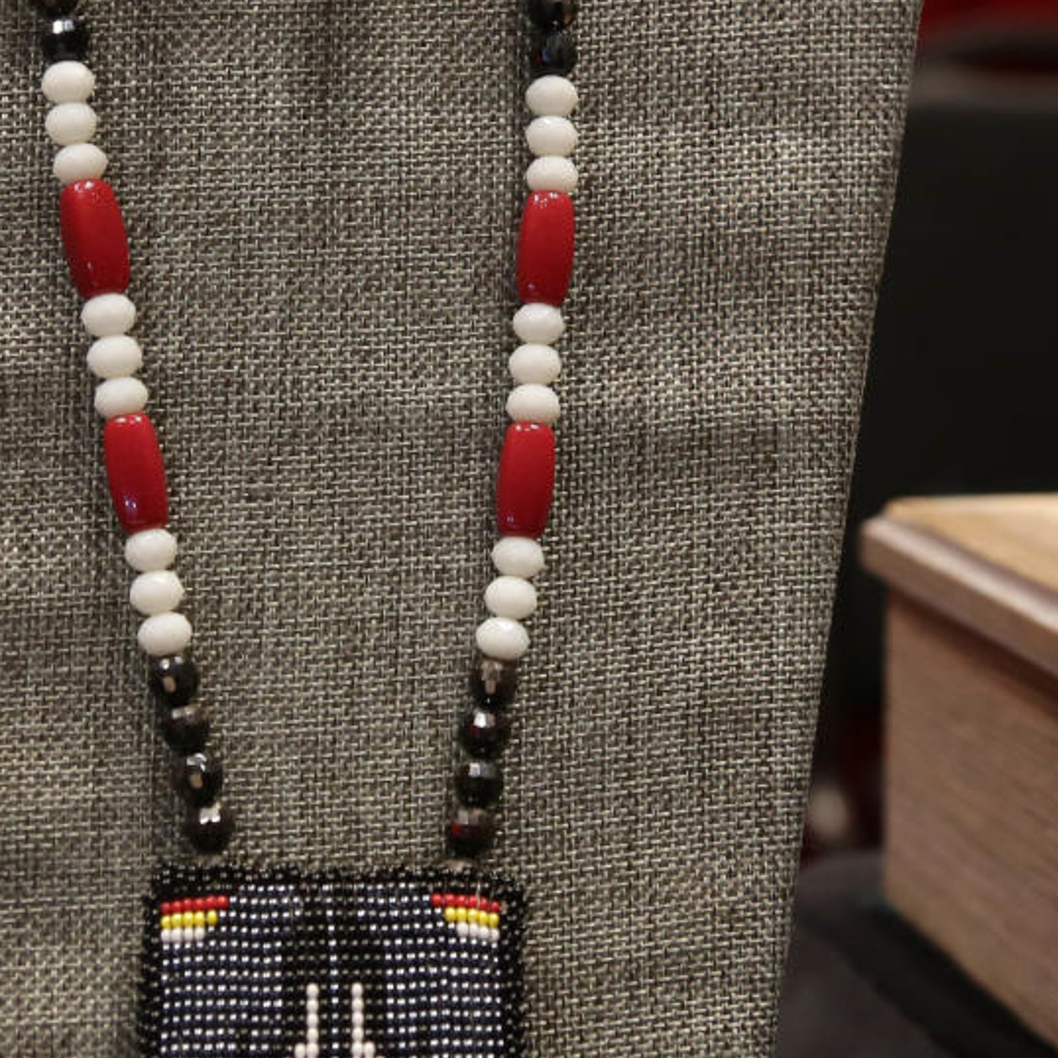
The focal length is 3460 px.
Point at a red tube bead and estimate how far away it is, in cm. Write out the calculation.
Position in the image: (136, 472)
Edges: (126, 413), (142, 528)
Apparent span = √((142 - 126)² + (528 - 413)²) = 116 px
Physical span ≈ 1.9 cm
Depth = focal length · physical span / apparent span = 3460 · 1.9 / 116 = 56.7 cm
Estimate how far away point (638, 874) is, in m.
0.576
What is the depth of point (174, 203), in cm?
56.7
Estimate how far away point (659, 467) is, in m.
0.576
